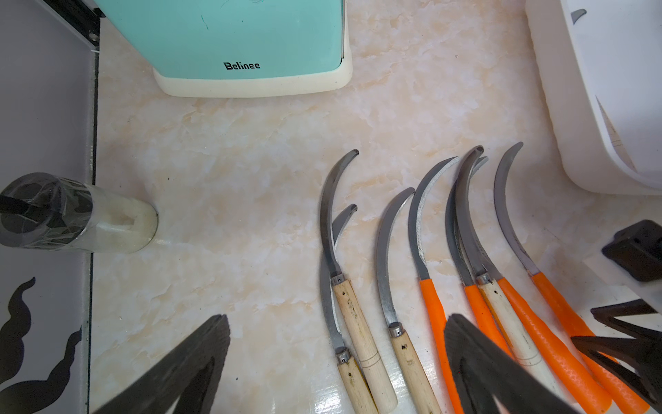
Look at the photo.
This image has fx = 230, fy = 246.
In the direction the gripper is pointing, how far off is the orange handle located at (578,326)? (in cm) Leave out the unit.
11.1

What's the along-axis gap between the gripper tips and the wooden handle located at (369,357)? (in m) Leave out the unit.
0.086

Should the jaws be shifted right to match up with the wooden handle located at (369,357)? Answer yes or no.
yes

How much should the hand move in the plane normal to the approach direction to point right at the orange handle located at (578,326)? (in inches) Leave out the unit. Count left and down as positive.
[-11.0, 6.1]

